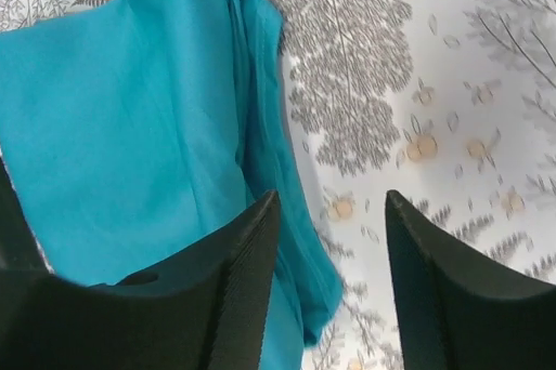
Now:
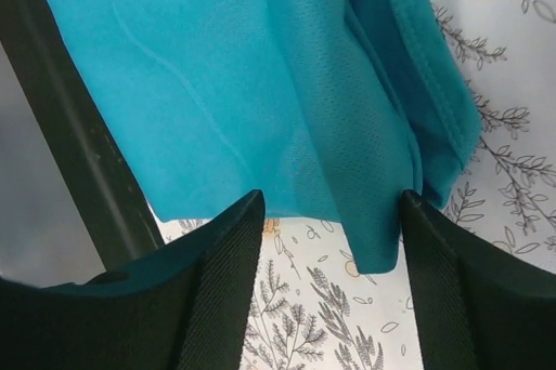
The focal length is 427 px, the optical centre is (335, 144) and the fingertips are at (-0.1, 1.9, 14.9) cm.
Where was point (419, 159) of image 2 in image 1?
[300, 315]
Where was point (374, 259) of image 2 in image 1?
out of view
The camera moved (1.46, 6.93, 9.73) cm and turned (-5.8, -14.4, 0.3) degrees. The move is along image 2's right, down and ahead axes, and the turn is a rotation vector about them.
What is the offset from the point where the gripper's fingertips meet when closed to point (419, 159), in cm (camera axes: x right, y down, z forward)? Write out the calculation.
Match in image 1: (300, 315)
Lens distortion: small
With the camera's turn undone = (300, 315) rotated by (5.8, 14.4, -0.3) degrees = (408, 268)
Disparity in y = 268 - 159 = 109 px
Pixels from centre = 268 - 144 = 124 px
Depth = (focal length × move down - pixels from centre × move ahead) / disparity = (427 × 6.93 - 124 × 9.73) / 109 = (2959.11 - 1206.52) / 109 = 1752.59 / 109 = 16.1 cm
Right of the camera = (x - centre x) × depth / focal length = (419 - 335) × 16.1 / 427 = 3.2 cm
Down from the camera = (y - centre y) × depth / focal length = (159 - 144) × 16.1 / 427 = 0.6 cm
Offset = (right, down, depth) - fingertips = (3.2, 0.6, 16.1) - (-0.1, 1.9, 14.9) = (3.3, -1.3, 1.2) cm
Would the fingertips close on that exact spot? no
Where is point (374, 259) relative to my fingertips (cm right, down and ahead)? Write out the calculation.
Match in image 1: out of view, so can't triangulate
Depth ≈ 15.1 cm
Right of the camera = (x - centre x) × depth / focal length = (374 - 335) × 15.1 / 427 = 1.4 cm
Down from the camera = (y - centre y) × depth / focal length = (259 - 144) × 15.1 / 427 = 4.1 cm
Offset = (right, down, depth) - fingertips = (1.4, 4.1, 15.1) - (-0.1, 1.9, 14.9) = (1.5, 2.2, 0.2) cm
Would the fingertips close on that exact spot? maybe
